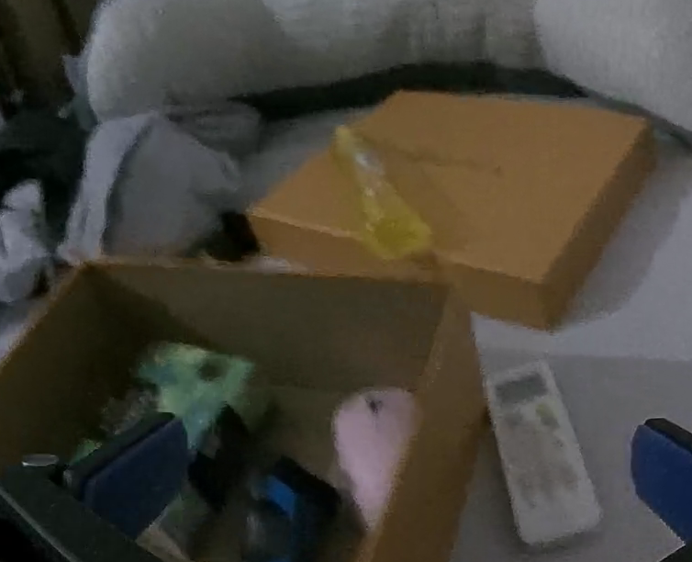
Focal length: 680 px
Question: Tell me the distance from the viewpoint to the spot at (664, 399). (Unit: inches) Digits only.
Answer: 15.3

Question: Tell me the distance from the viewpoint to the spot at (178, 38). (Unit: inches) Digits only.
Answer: 27.6

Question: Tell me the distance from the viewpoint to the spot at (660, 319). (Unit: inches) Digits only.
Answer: 17.3

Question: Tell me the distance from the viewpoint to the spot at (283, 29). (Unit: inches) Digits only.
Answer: 29.5

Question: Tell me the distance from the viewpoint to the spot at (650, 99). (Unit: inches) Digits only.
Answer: 22.7

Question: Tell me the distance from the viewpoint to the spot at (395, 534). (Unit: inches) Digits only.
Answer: 10.9

